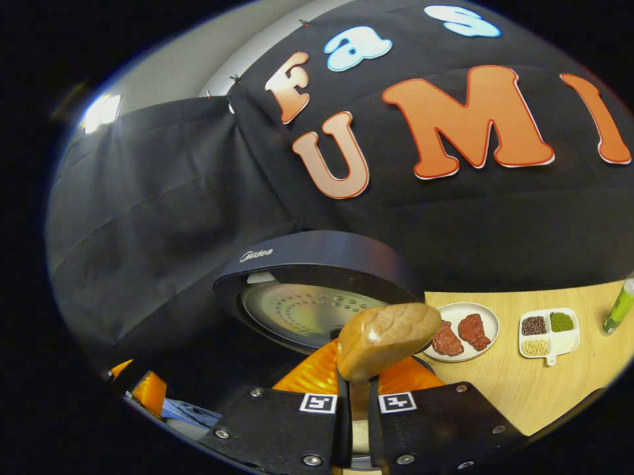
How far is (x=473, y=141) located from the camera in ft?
1.078

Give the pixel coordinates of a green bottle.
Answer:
[623, 303]

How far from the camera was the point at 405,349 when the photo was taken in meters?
0.071

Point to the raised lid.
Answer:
(314, 290)

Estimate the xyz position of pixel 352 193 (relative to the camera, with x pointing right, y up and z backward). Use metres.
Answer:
(0.108, 0.158, -0.647)

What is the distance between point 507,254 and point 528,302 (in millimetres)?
169

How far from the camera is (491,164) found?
0.327 m

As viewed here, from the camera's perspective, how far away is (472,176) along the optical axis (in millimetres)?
377

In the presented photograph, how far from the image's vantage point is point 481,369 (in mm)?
241

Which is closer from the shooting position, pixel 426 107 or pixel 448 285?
pixel 426 107

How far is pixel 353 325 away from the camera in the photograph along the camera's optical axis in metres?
0.089

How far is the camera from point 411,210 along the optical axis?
538 millimetres

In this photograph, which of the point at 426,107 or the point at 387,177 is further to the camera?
the point at 387,177

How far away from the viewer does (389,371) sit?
0.087m

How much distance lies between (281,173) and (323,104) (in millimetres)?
387

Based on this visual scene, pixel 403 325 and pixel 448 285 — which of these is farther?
pixel 448 285

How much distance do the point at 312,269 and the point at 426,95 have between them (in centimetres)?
52.1

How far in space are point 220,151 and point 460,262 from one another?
3.404ft

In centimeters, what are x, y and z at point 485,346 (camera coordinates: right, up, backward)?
(33.9, -26.7, -27.8)
